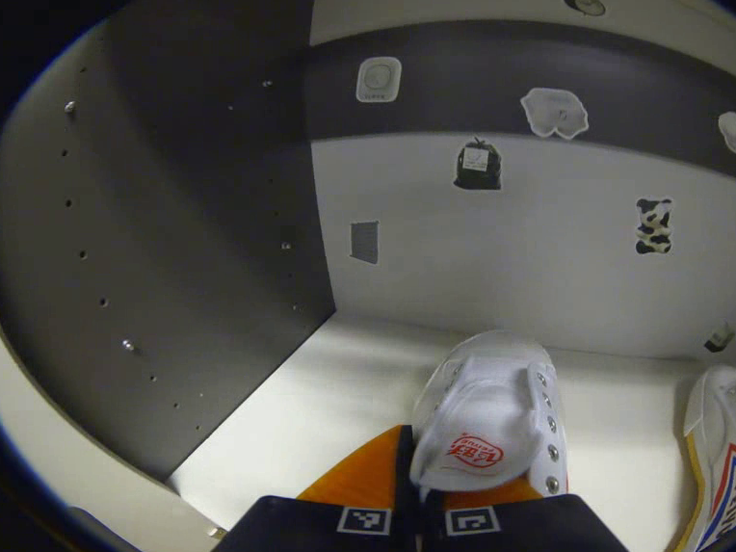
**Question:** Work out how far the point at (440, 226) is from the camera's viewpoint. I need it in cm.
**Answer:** 24.5 centimeters

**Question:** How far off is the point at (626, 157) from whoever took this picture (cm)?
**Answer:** 14.6 centimeters

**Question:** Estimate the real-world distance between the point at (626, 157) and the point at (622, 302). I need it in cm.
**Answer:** 14.2 centimeters

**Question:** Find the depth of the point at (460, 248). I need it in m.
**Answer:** 0.247 meters

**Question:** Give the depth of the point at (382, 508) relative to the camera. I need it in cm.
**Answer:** 6.8 centimeters

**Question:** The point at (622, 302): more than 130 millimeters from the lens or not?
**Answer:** yes

